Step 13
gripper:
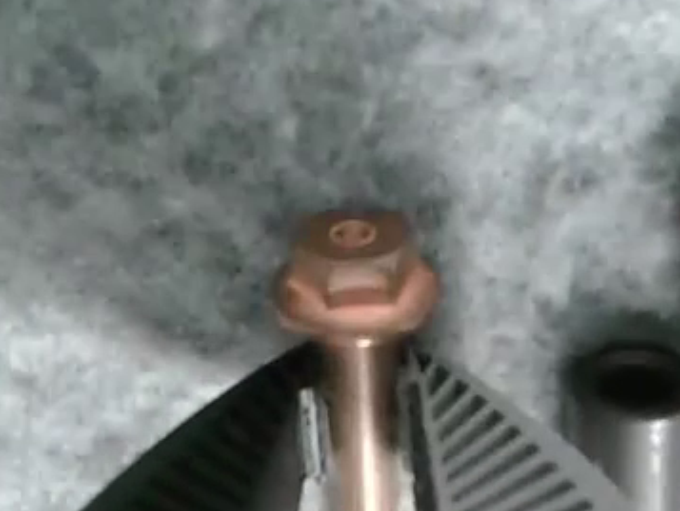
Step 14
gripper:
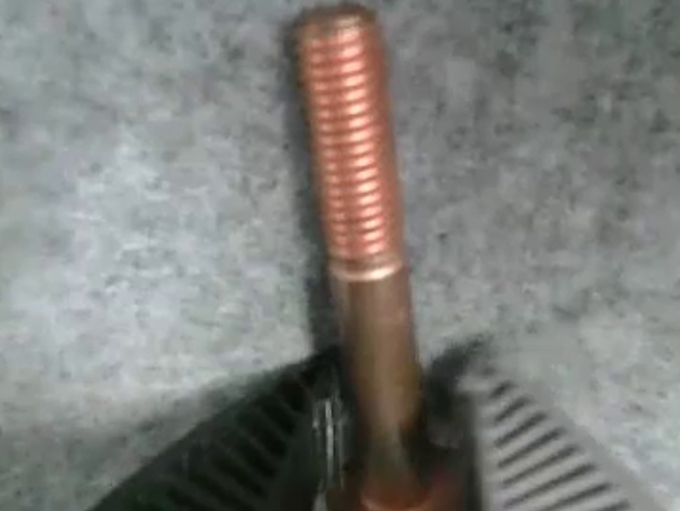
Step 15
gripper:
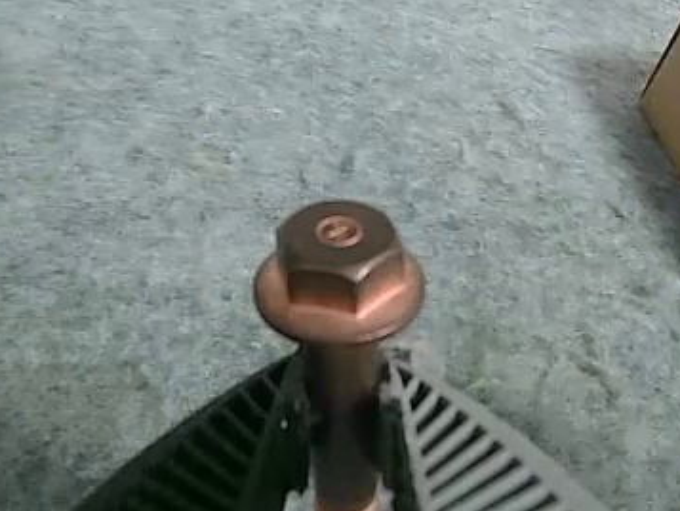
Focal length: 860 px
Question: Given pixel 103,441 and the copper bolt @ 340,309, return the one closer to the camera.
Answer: the copper bolt @ 340,309

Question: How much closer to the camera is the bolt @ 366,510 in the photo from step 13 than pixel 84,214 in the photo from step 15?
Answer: 0.137 m

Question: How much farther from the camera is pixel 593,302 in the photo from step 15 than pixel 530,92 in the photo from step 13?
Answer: 0.173 m

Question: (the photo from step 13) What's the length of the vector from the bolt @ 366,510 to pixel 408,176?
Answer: approximately 0.049 m

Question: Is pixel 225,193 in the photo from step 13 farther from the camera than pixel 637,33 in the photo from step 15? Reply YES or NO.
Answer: NO

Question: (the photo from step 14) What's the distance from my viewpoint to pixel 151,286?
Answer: approximately 0.106 m

